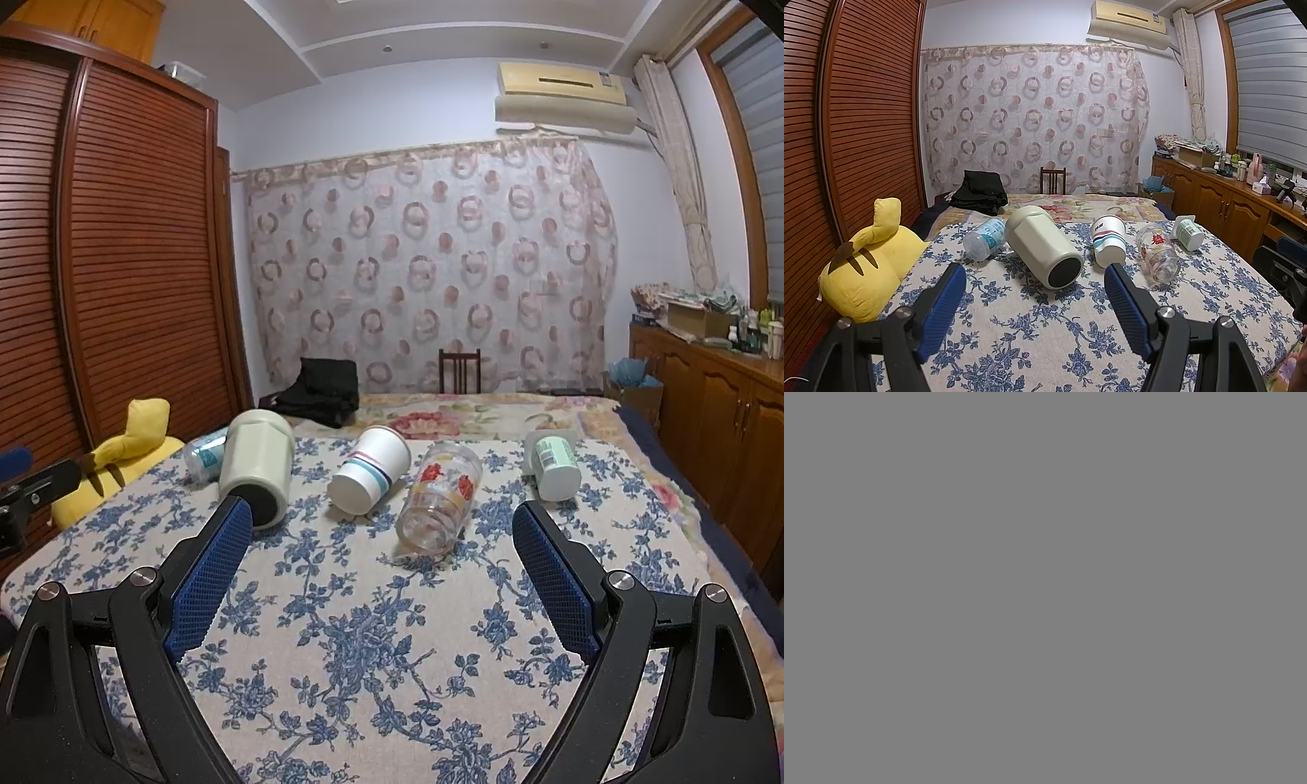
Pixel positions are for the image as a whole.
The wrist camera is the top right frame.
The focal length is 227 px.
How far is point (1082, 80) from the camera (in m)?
1.919
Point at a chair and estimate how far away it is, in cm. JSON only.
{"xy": [1053, 180], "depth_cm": 224.9}
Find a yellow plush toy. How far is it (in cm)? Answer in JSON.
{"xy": [864, 257], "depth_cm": 49.4}
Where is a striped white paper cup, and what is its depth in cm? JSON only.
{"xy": [1108, 243], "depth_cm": 35.4}
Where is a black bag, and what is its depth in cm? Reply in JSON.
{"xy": [981, 192], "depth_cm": 131.8}
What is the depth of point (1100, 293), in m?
0.311
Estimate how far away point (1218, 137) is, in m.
1.525
